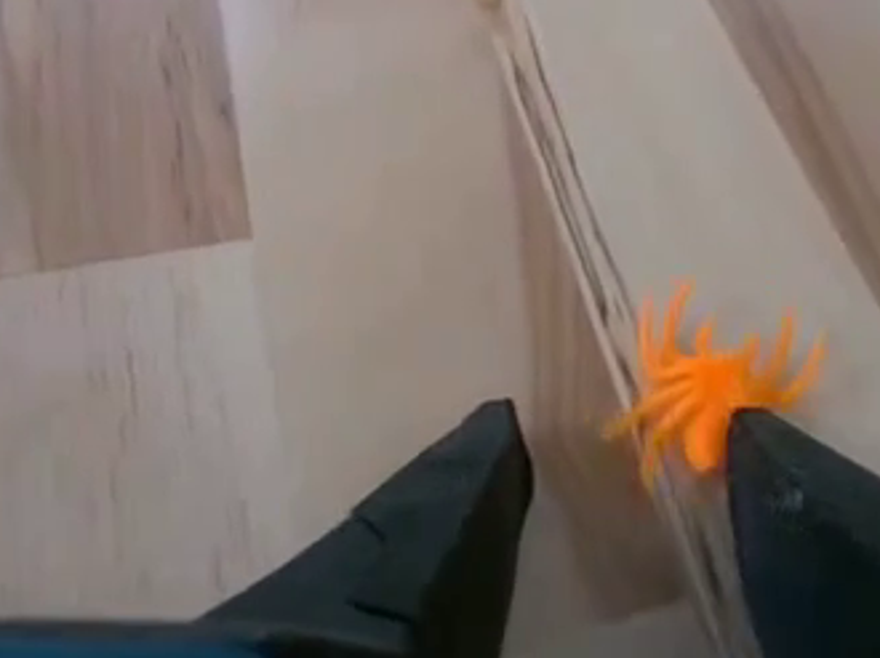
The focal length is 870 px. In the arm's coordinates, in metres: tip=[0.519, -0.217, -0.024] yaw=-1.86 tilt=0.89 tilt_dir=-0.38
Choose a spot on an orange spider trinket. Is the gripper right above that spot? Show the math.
Orange spider trinket: at (708, 382)
Going straight down, the gripper lands at: (632, 453)
Error right in the image ≈ 0.005 m
Error up in the image ≈ 0.003 m
Image right, in the arm's axes = (cos(yaw), sin(yaw)) = (cos(-1.86), sin(-1.86)) = (-0.285, -0.958)
Image up, in the arm's axes = (-sin(yaw), cos(yaw)) = (0.958, -0.285)
Move = error right × image right + error up × image up = 0.005 × (-0.285, -0.958) + 0.003 × (0.958, -0.285) = (0.001, -0.006) m
Goal = tip + move = (0.519, -0.217) + (0.001, -0.006) = (0.520, -0.223) m
Distance to move = √(0.001² + (-0.006)²) = 0.006 m
Lined up (within 0.02 m)? 0.006 < 0.02, so yes
